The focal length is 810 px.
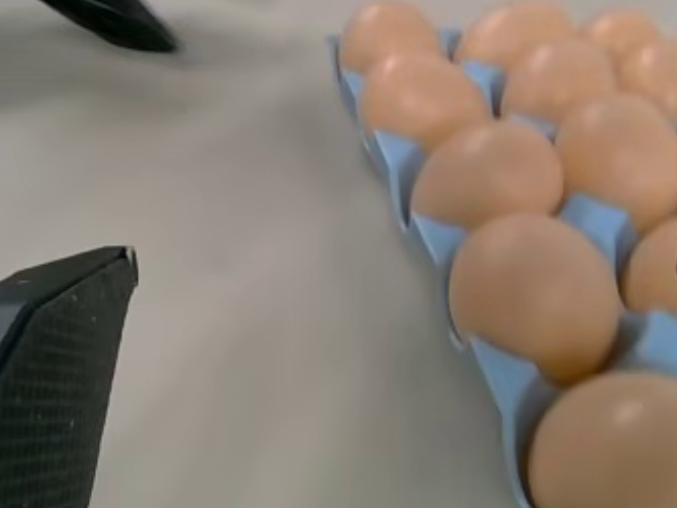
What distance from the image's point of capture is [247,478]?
0.193m

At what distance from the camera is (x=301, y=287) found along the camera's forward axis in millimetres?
248

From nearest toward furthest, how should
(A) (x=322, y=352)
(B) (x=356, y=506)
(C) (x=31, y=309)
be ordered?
(C) (x=31, y=309) < (B) (x=356, y=506) < (A) (x=322, y=352)

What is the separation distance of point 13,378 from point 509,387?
0.443ft

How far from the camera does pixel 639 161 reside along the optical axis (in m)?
0.242

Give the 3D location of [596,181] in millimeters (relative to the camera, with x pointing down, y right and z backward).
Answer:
(-22, 78, -240)

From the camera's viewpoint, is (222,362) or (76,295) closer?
(76,295)

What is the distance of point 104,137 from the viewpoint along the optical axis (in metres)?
0.306

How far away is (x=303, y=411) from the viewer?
8.27 inches

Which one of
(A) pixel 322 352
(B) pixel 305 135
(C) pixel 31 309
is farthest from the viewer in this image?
(B) pixel 305 135

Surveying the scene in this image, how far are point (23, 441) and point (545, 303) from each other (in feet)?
0.490

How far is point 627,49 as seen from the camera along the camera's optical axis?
310 mm

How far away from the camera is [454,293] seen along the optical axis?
0.205 meters

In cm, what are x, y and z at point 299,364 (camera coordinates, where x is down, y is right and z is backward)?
(3.0, -1.0, -22.2)

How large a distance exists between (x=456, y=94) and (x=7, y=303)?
0.698 ft

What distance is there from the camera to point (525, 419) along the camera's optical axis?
183mm

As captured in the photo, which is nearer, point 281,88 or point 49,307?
point 49,307

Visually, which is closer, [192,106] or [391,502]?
[391,502]

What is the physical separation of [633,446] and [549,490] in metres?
0.020

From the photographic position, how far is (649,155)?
0.243 m

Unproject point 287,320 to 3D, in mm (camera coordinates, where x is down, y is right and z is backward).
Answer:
(19, -15, -236)

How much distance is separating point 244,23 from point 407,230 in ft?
0.566
